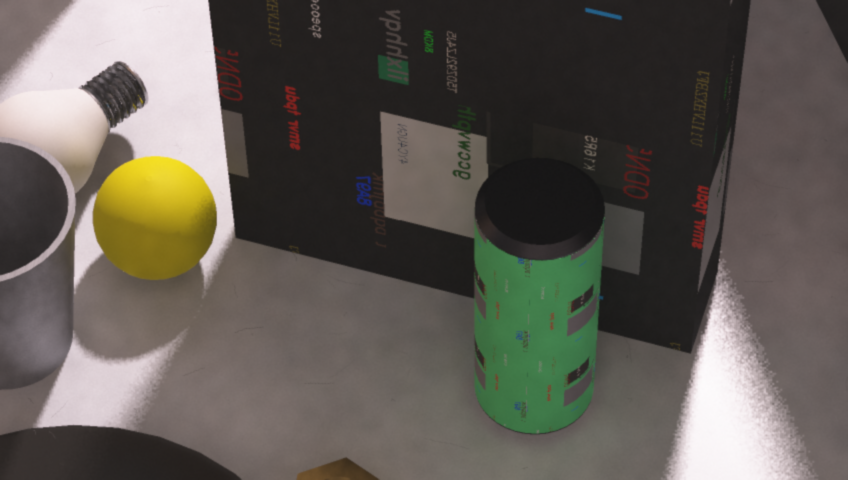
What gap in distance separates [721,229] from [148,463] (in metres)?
0.276

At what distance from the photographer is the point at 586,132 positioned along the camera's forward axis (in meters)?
1.080

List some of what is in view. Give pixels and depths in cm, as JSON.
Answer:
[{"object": "ball", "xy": [154, 217], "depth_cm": 116.4}, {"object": "can", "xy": [536, 293], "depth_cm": 106.4}]

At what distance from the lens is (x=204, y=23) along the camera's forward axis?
4.282ft

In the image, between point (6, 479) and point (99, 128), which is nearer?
point (6, 479)

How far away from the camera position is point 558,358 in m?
1.102

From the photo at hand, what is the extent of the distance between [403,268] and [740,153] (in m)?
0.178

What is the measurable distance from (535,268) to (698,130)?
8.7 centimetres

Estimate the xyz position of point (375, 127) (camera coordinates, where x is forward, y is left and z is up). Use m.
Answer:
(1.122, 0.021, 0.048)

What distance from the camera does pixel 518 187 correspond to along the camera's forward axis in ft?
3.490

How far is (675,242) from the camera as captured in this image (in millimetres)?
1117

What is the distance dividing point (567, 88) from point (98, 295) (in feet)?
0.869

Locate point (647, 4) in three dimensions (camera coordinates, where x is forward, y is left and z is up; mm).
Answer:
(1009, -86, 91)

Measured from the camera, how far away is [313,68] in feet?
3.625

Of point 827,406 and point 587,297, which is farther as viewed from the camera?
point 827,406

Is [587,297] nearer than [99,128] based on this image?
Yes

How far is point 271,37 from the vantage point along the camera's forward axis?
109.8 cm

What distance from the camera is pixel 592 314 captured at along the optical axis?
109.7 cm
